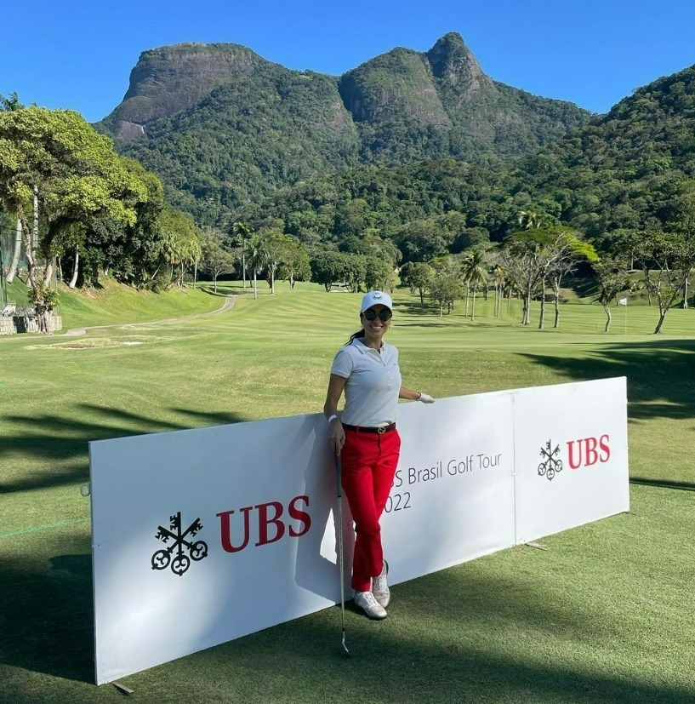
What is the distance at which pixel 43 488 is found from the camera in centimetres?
875

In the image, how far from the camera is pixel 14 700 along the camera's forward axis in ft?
12.1

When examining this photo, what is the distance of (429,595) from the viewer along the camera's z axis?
5238 millimetres

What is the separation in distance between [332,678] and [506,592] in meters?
1.84

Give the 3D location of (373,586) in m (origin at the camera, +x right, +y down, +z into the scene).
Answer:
(0.19, 1.69, 4.97)

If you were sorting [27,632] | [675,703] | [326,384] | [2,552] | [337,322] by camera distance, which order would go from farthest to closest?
[337,322], [326,384], [2,552], [27,632], [675,703]

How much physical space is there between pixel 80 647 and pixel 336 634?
163cm

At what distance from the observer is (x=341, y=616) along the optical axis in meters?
4.84

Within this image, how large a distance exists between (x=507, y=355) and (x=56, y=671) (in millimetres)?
18327

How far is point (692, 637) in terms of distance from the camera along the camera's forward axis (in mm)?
4570

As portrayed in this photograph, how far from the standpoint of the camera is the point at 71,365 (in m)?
18.8

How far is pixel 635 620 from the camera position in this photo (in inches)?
190

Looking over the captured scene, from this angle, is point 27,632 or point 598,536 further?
point 598,536

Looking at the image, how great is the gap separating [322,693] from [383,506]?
144cm

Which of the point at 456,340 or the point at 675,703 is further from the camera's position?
the point at 456,340

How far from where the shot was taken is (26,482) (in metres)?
9.21

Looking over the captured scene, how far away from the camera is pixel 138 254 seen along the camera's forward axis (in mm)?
70875

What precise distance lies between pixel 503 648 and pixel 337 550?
1361 mm

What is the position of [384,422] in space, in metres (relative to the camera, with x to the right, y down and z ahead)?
(0.26, 0.50, 4.87)

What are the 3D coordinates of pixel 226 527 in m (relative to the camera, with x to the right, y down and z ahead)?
(-0.79, 1.14, 4.50)

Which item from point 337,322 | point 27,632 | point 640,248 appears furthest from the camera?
point 337,322

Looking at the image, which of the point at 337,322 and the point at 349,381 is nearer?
the point at 349,381

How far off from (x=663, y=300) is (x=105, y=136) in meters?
39.0
